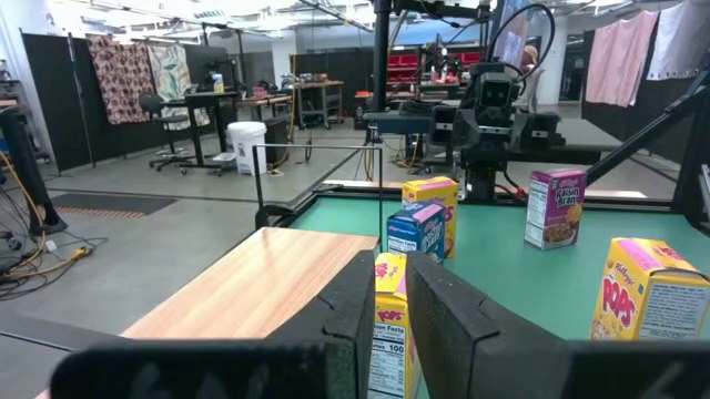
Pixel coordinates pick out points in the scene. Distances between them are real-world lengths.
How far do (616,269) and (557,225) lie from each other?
0.255m

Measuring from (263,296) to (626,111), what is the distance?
218.40 inches

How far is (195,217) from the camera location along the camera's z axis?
306.0 centimetres

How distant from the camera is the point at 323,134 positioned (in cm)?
547.4

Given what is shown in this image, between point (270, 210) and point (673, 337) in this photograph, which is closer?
point (673, 337)

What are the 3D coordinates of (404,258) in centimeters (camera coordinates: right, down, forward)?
(3.9, 4.7, 30.6)

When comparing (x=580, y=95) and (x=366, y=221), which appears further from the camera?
(x=580, y=95)

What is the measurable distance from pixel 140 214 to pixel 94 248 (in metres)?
0.658

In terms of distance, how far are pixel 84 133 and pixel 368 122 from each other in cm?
500.0

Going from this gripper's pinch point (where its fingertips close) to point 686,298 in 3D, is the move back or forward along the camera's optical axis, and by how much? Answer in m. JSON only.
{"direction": "forward", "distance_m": 0.157}

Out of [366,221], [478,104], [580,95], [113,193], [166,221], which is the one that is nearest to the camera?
[478,104]

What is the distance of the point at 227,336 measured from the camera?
34.1 cm

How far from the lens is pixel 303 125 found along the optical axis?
18.098 feet

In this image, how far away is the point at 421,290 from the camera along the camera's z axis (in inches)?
3.43

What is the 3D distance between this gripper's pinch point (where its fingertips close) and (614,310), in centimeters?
31.4

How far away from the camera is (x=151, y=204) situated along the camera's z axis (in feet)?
11.181

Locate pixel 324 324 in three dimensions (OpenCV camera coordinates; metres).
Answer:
(-0.006, 0.021, 0.063)

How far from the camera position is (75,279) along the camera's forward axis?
217.3cm

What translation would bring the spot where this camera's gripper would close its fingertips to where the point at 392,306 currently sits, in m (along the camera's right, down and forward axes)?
(0.014, 0.055, 0.146)

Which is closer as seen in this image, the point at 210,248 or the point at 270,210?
the point at 270,210

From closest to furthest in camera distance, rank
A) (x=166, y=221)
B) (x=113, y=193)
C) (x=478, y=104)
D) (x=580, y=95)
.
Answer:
(x=478, y=104), (x=166, y=221), (x=113, y=193), (x=580, y=95)

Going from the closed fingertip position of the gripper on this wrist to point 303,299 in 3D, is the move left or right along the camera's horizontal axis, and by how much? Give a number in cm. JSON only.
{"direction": "left", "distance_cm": 7.0}

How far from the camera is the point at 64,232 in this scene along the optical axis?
2891 millimetres

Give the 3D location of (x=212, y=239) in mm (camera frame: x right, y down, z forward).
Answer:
(-1071, 272, 2638)

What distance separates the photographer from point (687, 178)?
0.641 meters

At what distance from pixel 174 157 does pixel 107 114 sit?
112.2 cm

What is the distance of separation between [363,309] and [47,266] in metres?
3.105
